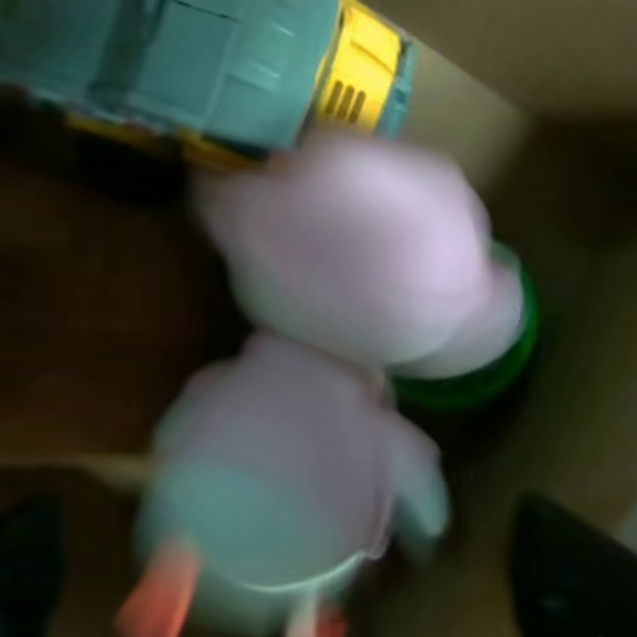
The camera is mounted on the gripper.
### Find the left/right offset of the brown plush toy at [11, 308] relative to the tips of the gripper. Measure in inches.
left 2.2 inches

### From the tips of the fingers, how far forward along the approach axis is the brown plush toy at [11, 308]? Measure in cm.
4.0 centimeters

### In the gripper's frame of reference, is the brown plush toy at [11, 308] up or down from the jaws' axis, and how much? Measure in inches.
up 0.8 inches

